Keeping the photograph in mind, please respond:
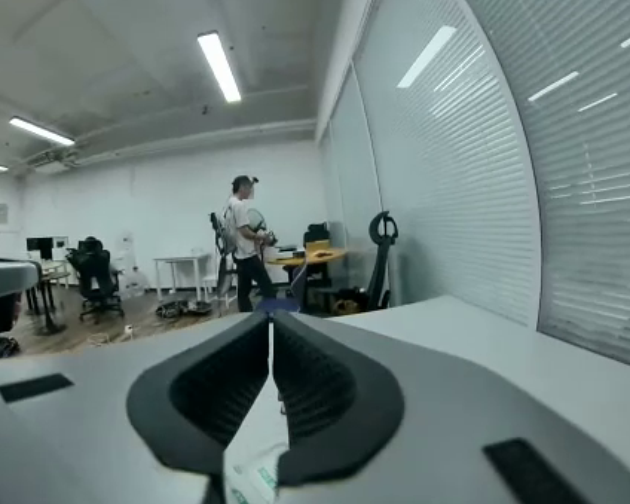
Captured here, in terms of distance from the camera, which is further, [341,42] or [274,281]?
[274,281]

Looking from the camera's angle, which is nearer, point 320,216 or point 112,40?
point 112,40

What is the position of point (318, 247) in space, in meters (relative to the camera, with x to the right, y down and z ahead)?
(0.052, -0.057, 3.059)

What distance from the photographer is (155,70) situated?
213.7 cm

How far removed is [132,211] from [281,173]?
310.5cm

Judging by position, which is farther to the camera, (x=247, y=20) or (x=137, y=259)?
(x=137, y=259)

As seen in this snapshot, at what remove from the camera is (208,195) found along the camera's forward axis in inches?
145.04

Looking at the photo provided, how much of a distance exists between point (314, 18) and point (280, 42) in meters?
0.612

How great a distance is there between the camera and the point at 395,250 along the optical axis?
1.490 metres

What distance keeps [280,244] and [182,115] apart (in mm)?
3128

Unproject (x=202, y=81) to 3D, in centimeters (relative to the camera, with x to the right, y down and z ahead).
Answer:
(-182.2, -283.3, 274.0)

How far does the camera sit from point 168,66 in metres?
2.153

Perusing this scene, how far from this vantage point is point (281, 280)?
414.7 cm

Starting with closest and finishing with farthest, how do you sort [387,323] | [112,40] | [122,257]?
[387,323] < [112,40] < [122,257]

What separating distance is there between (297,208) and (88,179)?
4.743 metres

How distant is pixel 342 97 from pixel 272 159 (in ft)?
7.038

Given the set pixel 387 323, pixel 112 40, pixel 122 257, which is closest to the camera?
pixel 387 323

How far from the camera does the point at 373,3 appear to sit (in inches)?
33.00

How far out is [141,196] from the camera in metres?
3.490

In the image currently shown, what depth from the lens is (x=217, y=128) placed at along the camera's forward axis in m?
3.396

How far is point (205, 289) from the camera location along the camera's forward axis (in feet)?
11.971

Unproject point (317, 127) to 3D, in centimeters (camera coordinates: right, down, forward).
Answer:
(9.2, -203.3, 333.5)

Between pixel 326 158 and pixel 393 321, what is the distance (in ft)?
9.499
